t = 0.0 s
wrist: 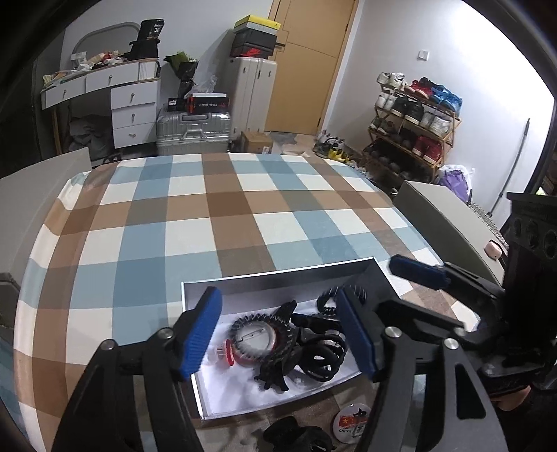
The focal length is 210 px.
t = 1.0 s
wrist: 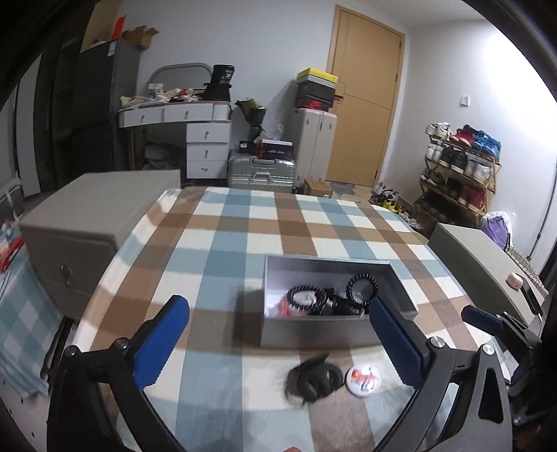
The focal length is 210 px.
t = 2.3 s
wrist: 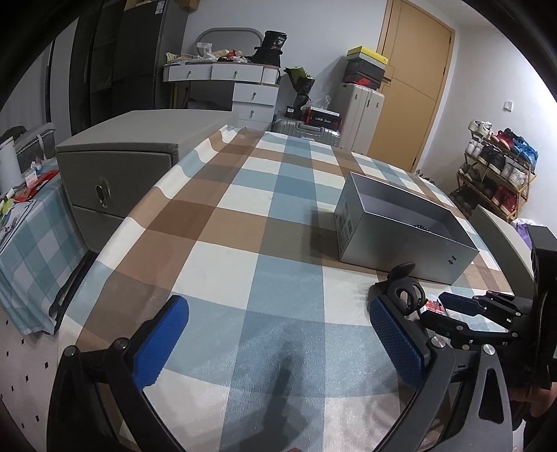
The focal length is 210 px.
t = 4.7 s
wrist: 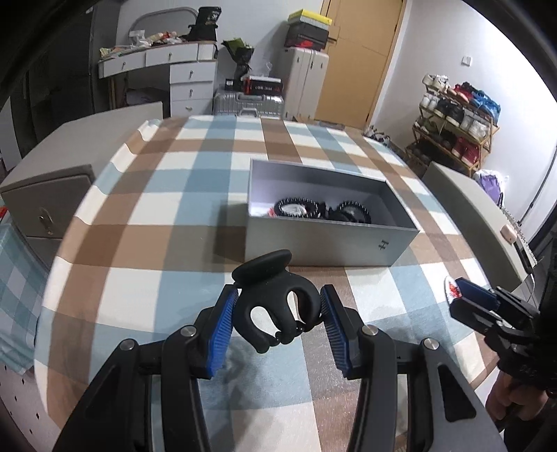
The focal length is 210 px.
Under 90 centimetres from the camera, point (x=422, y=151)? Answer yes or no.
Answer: No.
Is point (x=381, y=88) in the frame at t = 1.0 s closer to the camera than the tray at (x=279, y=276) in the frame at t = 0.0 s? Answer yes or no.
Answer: No.
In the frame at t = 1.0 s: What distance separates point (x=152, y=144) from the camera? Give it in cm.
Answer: 154.0 centimetres.
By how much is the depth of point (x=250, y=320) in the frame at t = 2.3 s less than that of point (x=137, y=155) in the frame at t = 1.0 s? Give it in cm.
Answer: 140.6 centimetres.
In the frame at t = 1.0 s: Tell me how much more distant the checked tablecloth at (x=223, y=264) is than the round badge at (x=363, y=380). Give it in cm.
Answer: 14.3 centimetres.
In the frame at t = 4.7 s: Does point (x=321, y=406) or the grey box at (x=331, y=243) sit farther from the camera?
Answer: The grey box at (x=331, y=243).
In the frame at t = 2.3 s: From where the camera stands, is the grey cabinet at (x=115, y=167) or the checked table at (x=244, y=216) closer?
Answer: The checked table.
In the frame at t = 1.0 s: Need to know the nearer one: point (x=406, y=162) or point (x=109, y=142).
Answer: Point (x=109, y=142).
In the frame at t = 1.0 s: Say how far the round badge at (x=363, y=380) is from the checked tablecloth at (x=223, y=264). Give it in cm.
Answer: 25.7 centimetres.
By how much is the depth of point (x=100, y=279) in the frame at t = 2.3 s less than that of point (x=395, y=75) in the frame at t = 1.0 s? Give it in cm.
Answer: 149.4 centimetres.
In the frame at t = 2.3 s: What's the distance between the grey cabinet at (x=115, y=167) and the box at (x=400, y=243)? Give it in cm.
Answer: 46.7 centimetres.
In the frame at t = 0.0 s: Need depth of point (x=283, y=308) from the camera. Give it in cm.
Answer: 19.6 centimetres.
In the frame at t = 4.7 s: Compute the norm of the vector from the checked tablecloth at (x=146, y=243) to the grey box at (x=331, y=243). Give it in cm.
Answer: 19.3 centimetres.
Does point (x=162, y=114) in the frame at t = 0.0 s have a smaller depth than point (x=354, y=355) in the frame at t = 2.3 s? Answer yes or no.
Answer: No.
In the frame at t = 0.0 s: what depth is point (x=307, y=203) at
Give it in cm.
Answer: 36.7 centimetres.
